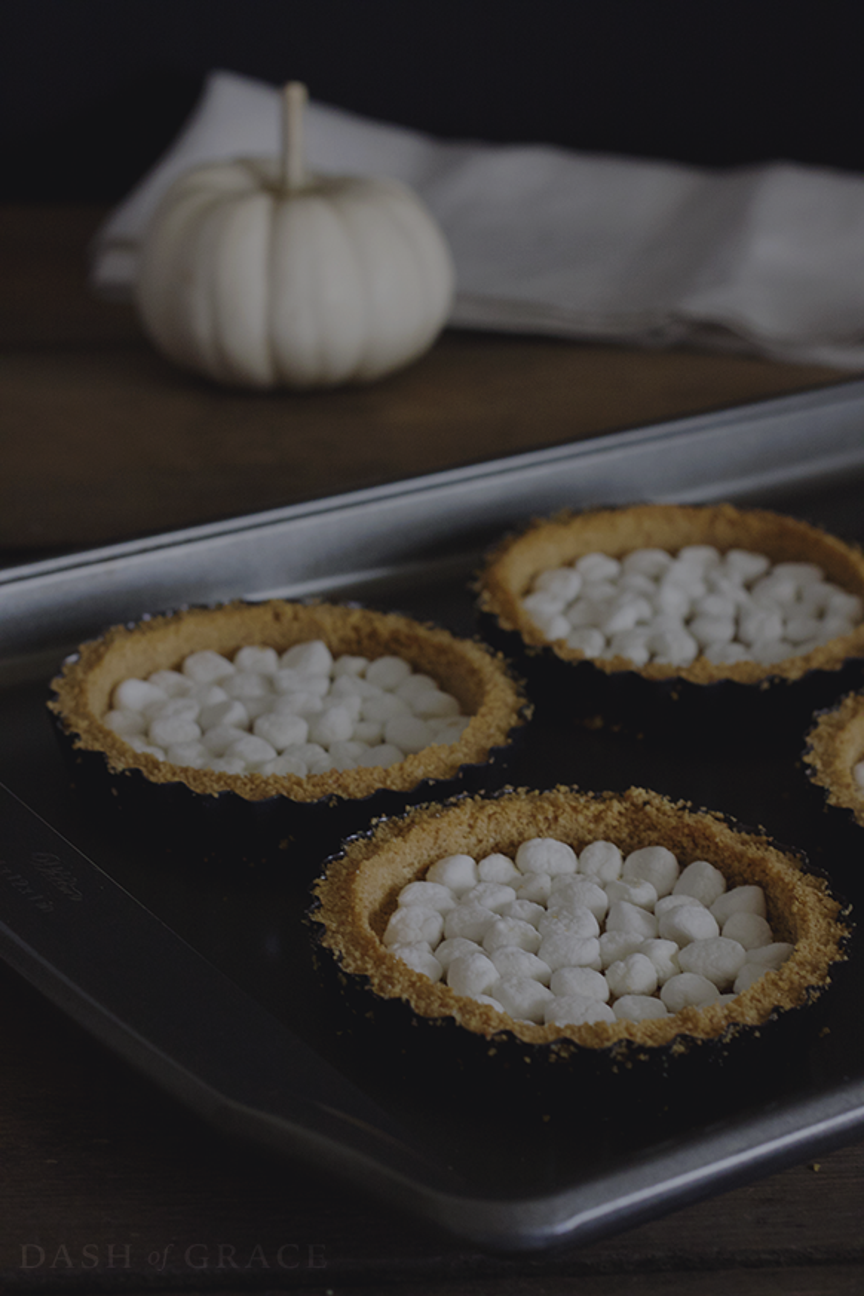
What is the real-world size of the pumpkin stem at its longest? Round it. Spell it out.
four centimetres
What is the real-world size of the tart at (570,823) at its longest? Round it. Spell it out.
eleven centimetres
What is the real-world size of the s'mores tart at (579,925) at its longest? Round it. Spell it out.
eleven centimetres
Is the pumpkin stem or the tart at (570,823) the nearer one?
the tart
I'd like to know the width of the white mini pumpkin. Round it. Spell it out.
ten centimetres
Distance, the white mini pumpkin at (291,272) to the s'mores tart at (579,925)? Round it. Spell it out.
thirty-six centimetres
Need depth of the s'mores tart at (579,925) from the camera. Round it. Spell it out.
forty-seven centimetres
